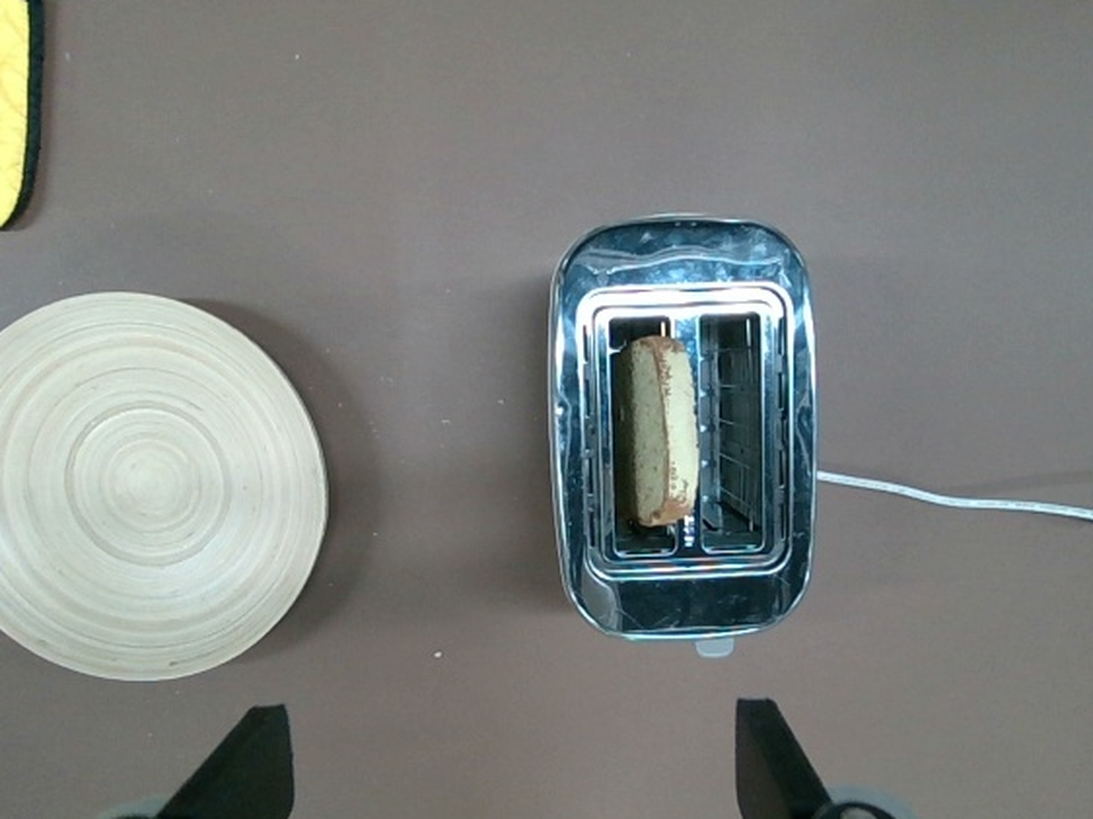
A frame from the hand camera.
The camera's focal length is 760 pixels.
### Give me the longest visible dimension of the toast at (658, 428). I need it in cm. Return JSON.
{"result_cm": 10.7}

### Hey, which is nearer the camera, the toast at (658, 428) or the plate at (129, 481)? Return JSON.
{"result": "toast"}

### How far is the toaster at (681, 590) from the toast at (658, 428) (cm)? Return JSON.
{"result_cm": 10.2}

